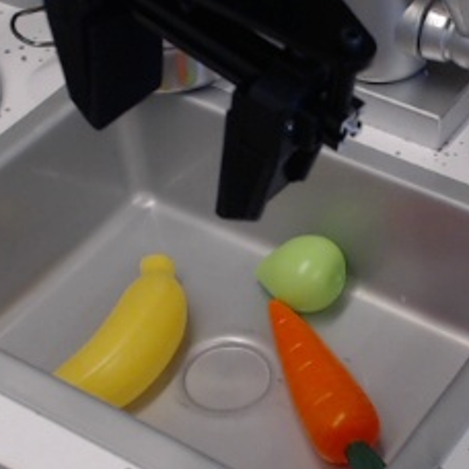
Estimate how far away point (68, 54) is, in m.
0.328
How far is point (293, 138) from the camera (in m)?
0.304
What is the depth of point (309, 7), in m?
0.288
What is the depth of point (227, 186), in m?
0.320
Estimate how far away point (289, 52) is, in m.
0.293
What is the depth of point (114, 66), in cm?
34.4
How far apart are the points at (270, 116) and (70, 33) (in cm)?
6.7
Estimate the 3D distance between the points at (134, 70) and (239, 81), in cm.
7.1
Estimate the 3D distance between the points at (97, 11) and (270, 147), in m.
0.065
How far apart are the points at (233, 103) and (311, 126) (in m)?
0.019
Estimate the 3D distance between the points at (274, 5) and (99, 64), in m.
0.074
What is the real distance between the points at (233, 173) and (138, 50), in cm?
6.0
